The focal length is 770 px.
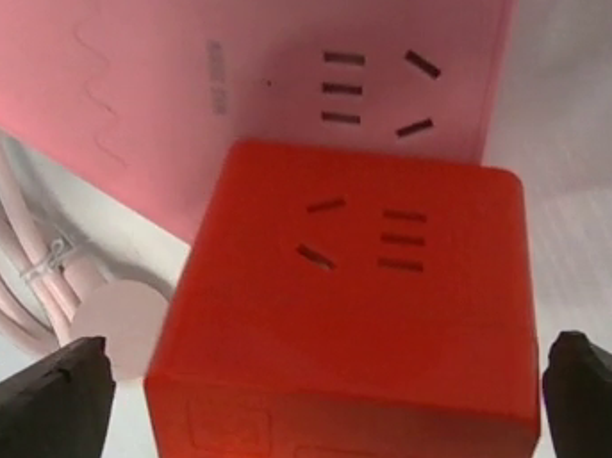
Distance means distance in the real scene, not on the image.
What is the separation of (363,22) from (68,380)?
0.259 ft

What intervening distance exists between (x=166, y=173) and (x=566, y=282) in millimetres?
102

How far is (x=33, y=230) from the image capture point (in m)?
0.28

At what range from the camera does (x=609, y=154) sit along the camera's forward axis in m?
0.17

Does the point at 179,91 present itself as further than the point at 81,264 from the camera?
No

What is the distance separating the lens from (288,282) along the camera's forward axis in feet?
0.41

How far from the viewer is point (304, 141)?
0.15 meters

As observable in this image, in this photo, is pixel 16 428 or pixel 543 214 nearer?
pixel 16 428

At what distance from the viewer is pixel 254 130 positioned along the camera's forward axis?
0.16 m

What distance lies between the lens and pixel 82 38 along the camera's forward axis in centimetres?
15.0

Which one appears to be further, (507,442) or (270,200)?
(270,200)

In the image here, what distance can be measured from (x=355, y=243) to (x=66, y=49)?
0.227 feet

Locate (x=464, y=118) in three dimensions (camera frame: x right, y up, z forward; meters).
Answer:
(0.029, 0.021, 0.144)

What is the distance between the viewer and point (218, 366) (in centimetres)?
11.5

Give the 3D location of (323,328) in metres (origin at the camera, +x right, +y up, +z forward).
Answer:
(0.002, -0.015, 0.120)

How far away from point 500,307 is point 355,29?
0.06 meters

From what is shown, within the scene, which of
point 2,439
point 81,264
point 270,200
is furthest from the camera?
point 81,264

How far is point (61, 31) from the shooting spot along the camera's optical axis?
0.491 feet

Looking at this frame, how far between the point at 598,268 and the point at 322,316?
9.4cm

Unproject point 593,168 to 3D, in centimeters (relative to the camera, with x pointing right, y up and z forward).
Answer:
(6.4, 1.4, 17.1)

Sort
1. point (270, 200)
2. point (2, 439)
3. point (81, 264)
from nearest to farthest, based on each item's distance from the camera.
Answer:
1. point (2, 439)
2. point (270, 200)
3. point (81, 264)

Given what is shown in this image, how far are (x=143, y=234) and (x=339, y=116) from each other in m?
0.14

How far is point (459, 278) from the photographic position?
128 mm
